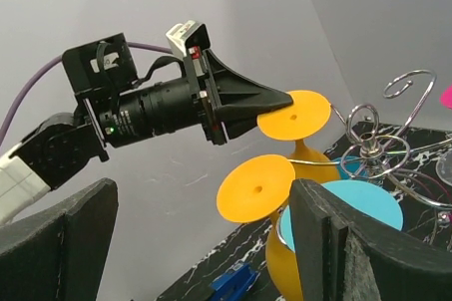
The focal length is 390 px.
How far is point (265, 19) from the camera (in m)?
0.894
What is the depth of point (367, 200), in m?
0.256
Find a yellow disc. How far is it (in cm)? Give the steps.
Pixel: (253, 191)
Edges: (221, 213), (290, 164)
Size in pixels = √((290 - 221)² + (213 - 164)²) = 85 px
Real size ≈ 7.3 cm
Depth = focal length × real size / size in pixels = 390 × 7.3 / 85 = 33.5 cm
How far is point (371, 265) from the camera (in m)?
0.073
